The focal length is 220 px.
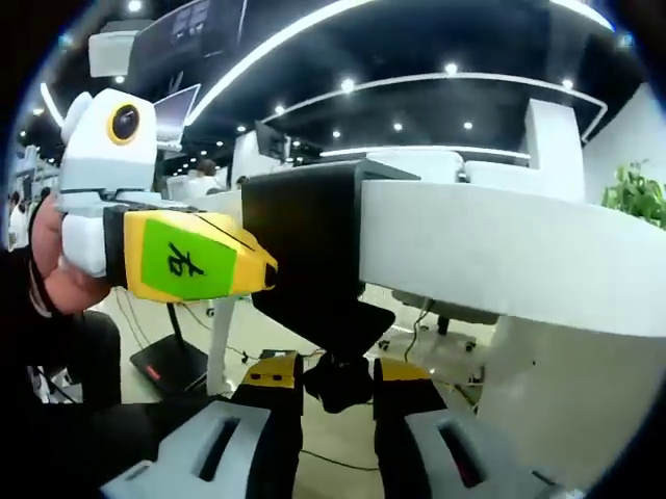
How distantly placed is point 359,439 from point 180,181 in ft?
5.540

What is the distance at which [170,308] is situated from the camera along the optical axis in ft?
2.246

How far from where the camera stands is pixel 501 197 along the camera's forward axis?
45mm

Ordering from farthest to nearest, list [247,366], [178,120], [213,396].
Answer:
[247,366], [213,396], [178,120]

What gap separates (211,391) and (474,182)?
52.47 inches

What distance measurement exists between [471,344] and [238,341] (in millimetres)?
1384

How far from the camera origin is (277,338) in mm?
1167

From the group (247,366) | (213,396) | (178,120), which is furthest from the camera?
(247,366)

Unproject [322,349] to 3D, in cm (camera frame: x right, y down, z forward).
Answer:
(-11.2, 53.6, 109.9)

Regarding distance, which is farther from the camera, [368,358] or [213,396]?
[368,358]

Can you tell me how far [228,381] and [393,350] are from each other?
0.862 meters

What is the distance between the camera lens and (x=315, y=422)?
62.2cm

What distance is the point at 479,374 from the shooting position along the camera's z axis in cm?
82.7

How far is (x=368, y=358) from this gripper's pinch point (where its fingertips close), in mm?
1043

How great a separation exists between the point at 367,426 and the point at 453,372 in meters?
0.538

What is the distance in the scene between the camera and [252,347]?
3.404 ft

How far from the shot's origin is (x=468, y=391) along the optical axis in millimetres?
735

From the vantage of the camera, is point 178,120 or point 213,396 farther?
point 213,396

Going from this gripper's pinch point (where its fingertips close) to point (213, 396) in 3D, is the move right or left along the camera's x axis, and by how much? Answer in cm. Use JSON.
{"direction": "left", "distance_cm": 52.1}

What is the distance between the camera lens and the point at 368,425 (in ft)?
2.020

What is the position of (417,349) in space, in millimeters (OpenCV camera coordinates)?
(426, 565, 1110)

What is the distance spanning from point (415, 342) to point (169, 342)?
4.518 feet

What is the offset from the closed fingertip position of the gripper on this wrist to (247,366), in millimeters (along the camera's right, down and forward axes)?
(-472, 503, 752)

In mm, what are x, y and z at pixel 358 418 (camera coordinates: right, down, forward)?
(59, 637, 654)

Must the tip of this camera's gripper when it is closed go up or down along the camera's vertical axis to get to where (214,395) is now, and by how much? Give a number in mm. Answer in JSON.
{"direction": "down", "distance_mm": 526}

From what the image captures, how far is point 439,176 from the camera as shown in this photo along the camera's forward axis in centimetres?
80.3
